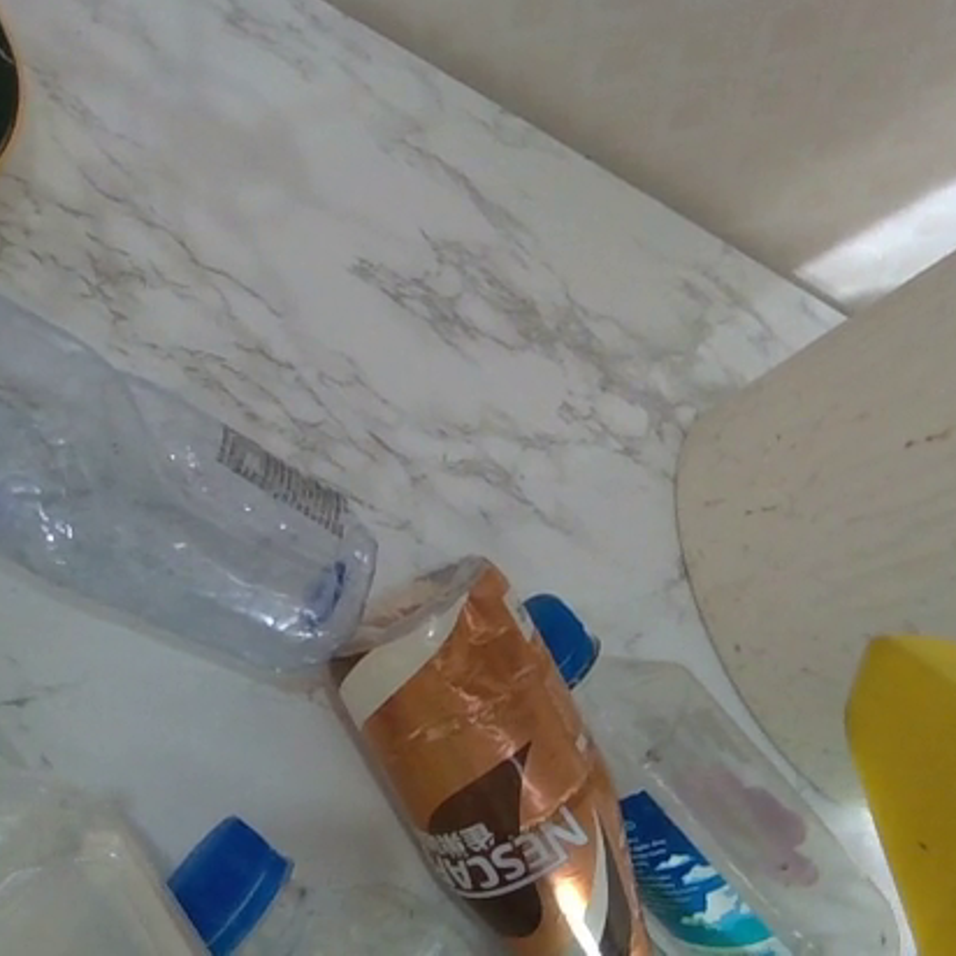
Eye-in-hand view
- What is the Euclidean distance from the gripper fingertips to the blue label located at <683, 892>?
- 23.7 centimeters in a straight line.
